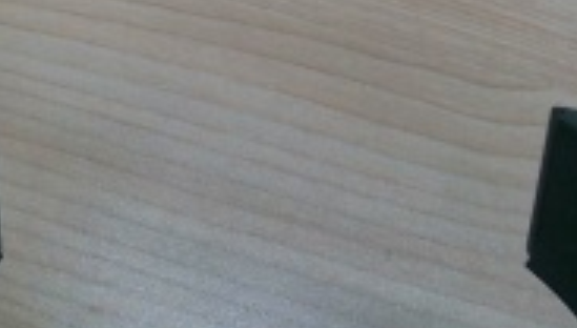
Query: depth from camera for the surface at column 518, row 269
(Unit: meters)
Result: 0.147
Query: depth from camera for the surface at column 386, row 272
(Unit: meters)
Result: 0.144
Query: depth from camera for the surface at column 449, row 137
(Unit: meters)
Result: 0.160
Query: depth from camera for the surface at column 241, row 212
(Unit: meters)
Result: 0.147
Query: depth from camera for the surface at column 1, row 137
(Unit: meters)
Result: 0.150
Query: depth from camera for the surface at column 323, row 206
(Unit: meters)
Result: 0.149
